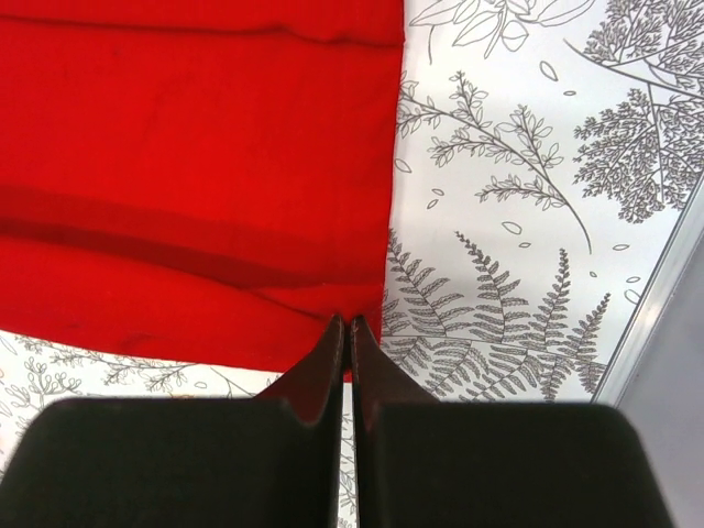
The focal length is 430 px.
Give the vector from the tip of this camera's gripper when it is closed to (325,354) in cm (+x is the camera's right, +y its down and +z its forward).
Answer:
(-0.5, 0.2, -4.4)

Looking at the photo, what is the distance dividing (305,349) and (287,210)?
0.065 m

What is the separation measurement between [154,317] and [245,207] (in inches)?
2.96

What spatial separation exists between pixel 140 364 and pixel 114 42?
0.511 ft

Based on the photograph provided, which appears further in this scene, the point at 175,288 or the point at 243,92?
the point at 175,288

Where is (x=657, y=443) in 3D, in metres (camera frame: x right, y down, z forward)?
(0.137, 0.079, 0.192)

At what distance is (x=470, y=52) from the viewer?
6.20 inches

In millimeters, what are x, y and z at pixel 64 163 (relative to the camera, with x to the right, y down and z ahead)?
(-132, -48, 196)

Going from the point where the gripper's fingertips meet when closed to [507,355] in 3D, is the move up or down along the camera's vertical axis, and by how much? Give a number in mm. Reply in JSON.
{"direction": "down", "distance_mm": 21}

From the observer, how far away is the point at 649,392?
0.624 ft

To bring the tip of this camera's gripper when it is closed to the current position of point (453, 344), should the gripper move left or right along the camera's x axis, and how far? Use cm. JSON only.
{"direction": "right", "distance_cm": 4.8}

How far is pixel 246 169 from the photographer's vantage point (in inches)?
7.25

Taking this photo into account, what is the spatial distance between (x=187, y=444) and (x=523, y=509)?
0.024 m

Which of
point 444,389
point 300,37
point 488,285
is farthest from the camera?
point 444,389

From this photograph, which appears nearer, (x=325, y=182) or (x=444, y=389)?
(x=325, y=182)

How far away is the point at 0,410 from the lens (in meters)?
0.259

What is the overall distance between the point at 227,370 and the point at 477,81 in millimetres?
177

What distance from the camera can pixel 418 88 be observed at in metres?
0.164

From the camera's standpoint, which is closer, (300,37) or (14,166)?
(300,37)

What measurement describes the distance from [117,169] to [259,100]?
0.245 ft

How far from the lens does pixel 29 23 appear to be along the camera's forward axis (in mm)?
177

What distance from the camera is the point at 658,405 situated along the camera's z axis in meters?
0.189

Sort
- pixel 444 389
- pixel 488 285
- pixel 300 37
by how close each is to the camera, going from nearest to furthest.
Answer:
pixel 300 37
pixel 488 285
pixel 444 389

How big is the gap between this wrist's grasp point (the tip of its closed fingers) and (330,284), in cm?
4.7

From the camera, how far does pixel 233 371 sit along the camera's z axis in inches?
8.78

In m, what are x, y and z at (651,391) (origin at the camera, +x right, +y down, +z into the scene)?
(0.133, 0.054, 0.190)

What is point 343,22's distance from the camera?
0.158 m
